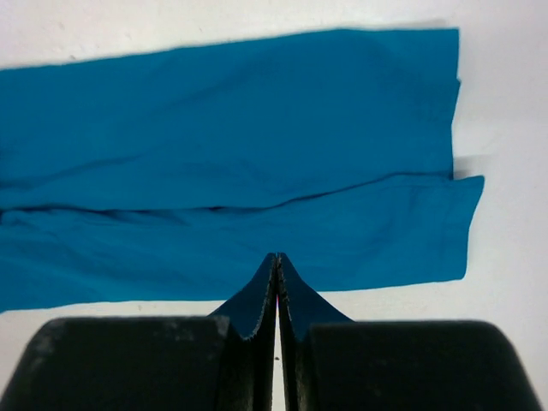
the surface at <363, 303> distance to camera (centimeters) ... 30.2
the surface at <99, 211> range from camera (centimeters) ... 26.6
the surface at <443, 110> range from camera (centimeters) ... 23.5
the surface at <99, 211> distance from the surface at <278, 141> (centimeters) ... 15.3
